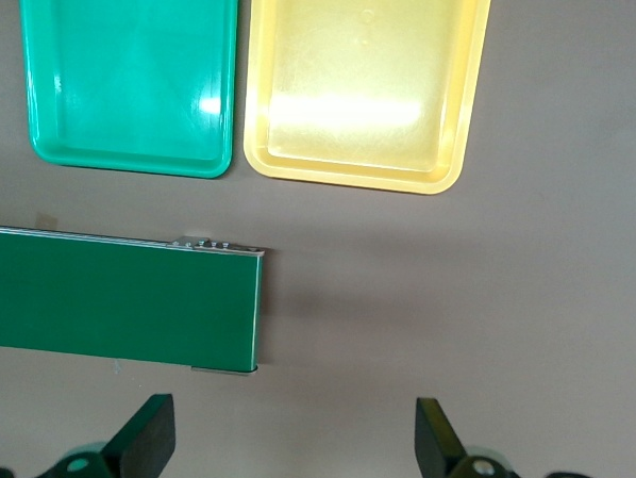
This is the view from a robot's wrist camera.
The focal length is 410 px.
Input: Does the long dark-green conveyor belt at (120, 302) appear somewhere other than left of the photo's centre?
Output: no
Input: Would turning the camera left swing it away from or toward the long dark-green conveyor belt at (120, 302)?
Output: toward
